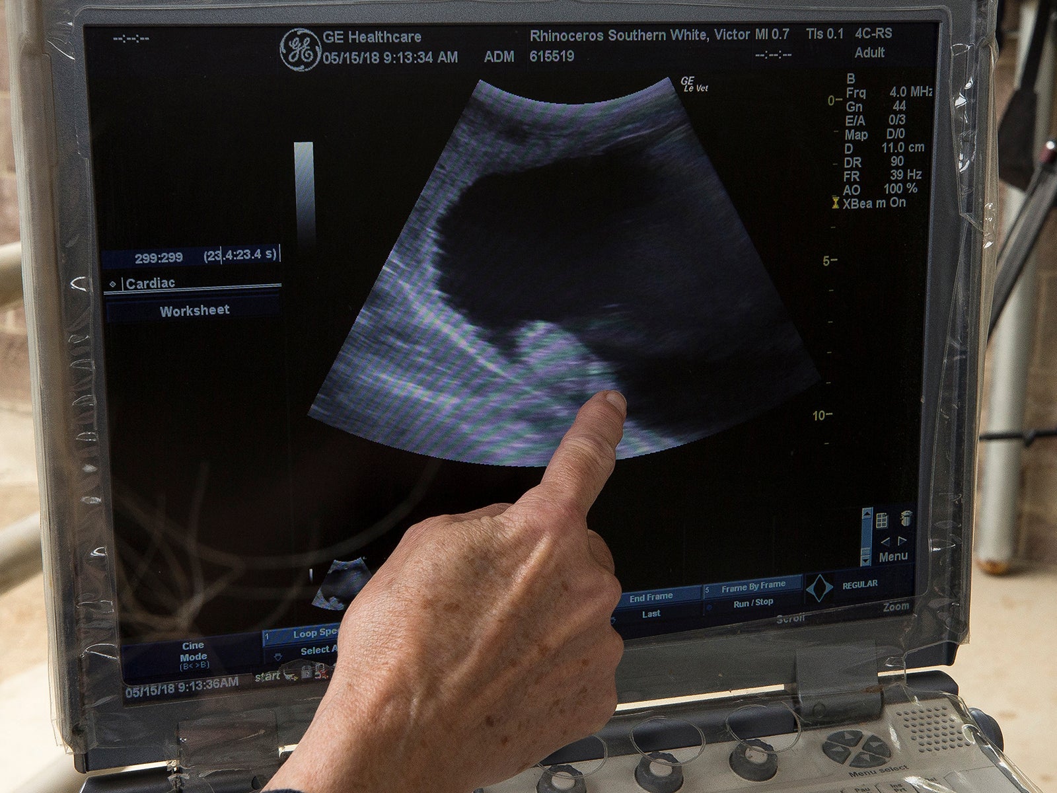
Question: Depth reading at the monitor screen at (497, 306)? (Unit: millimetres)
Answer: ~568 mm.

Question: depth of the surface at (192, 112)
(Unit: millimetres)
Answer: ~533 mm.

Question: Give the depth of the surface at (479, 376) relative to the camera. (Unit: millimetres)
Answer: ~571 mm.

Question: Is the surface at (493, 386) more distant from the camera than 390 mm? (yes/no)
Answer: Yes.

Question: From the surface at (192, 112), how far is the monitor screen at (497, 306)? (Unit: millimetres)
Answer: ~128 mm.

